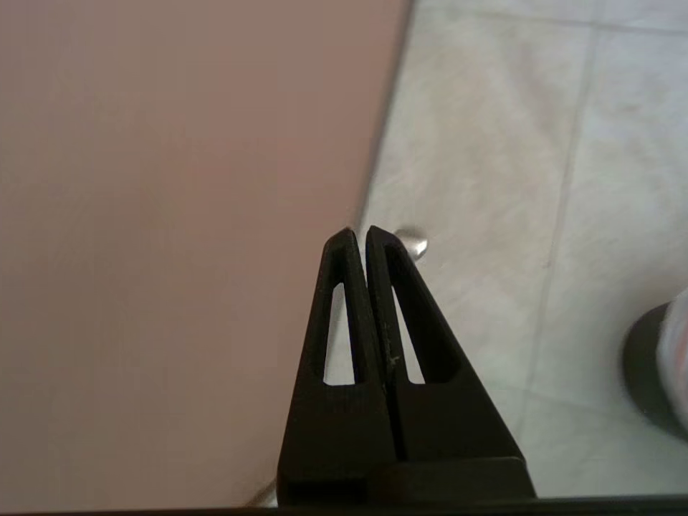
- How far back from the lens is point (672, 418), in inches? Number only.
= 22.9
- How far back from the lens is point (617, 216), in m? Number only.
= 0.726
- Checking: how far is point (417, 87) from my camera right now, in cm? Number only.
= 81.3
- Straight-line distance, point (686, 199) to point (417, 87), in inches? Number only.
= 17.7
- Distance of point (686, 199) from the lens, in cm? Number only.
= 71.8
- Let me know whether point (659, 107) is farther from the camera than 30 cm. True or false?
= True.
